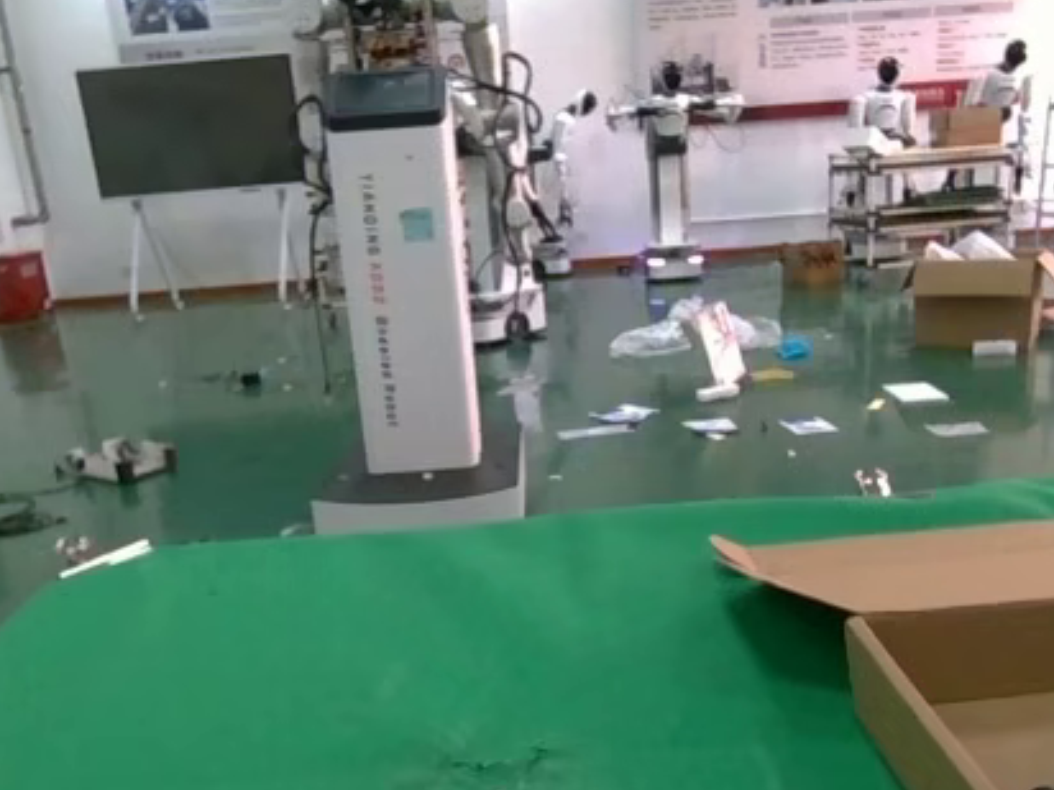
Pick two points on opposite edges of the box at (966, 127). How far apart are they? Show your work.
Actual span ≈ 35.8 cm
Edge pixels: (932, 127), (1001, 127)
Span in the image = 1001 - 932 = 69 px
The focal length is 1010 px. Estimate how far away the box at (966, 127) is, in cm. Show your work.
Depth = focal length · actual span / span in the image = 1010 · 35.8 / 69 = 524.0 cm
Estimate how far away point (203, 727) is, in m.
0.577
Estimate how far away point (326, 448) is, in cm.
387.5
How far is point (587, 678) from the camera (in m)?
0.599
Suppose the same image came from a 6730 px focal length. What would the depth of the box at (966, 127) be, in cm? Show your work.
Depth = focal length · actual span / span in the image = 6730 · 35.8 / 69 = 3491.8 cm
